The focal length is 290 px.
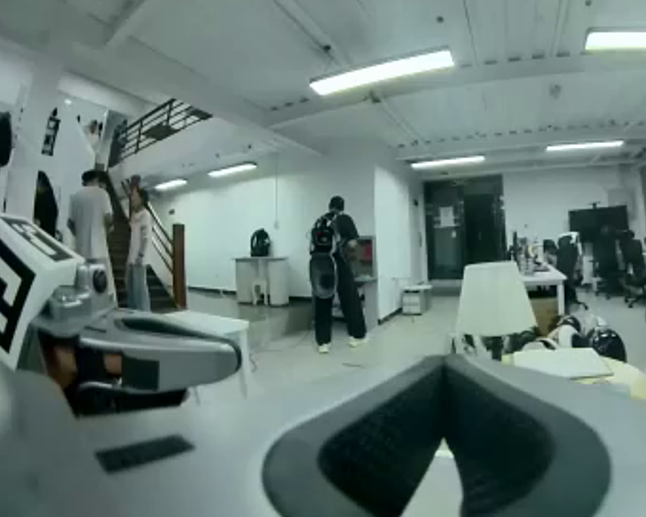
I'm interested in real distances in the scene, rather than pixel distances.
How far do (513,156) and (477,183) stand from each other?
3.393ft

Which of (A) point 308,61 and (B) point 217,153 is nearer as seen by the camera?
(A) point 308,61

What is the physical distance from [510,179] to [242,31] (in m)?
4.558

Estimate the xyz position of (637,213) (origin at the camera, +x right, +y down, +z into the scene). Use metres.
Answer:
(5.195, -0.587, 2.849)

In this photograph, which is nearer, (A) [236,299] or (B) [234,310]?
(B) [234,310]

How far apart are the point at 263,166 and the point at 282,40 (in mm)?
3330

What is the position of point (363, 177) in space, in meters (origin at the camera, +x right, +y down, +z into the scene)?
(0.587, -1.248, 4.373)

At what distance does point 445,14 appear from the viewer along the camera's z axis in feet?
5.295

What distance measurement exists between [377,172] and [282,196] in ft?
5.979

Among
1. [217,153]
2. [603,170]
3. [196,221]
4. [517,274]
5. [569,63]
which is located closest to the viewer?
[517,274]

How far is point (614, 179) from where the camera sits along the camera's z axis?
10.015 ft

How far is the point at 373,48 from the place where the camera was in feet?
7.272

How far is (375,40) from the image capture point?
210.7 centimetres

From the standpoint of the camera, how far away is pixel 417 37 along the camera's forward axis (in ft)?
6.409

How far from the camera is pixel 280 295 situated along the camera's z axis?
4894 mm

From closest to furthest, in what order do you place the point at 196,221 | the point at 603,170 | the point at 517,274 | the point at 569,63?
the point at 517,274, the point at 569,63, the point at 603,170, the point at 196,221

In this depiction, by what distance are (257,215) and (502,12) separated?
16.277 feet

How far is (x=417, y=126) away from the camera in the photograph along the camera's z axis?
383.6 centimetres

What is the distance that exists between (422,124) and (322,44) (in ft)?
6.976

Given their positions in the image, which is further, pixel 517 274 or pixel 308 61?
pixel 308 61

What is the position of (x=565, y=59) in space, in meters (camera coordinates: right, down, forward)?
(2.121, -1.896, 1.613)

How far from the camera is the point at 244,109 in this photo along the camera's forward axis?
345.4cm

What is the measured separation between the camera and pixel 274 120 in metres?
3.656
